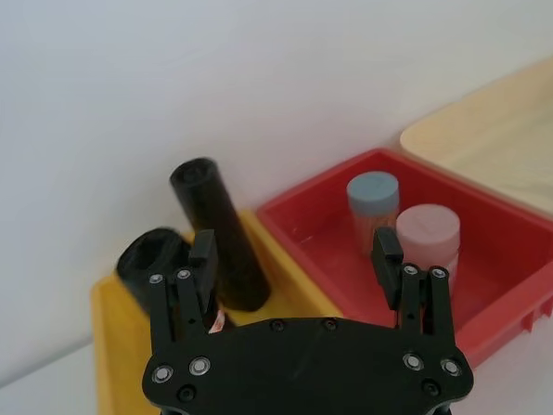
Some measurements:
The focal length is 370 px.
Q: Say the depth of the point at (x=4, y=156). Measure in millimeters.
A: 291
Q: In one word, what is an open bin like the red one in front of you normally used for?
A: Storage
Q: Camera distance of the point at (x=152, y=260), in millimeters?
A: 231
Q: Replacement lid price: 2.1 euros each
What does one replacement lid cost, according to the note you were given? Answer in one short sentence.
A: One replacement lid costs 2.1 euros.
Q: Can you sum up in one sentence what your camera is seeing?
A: My black gripper is in front of several coloured open containers by a pale wall, with dark cylinders and small lidded jars among them.
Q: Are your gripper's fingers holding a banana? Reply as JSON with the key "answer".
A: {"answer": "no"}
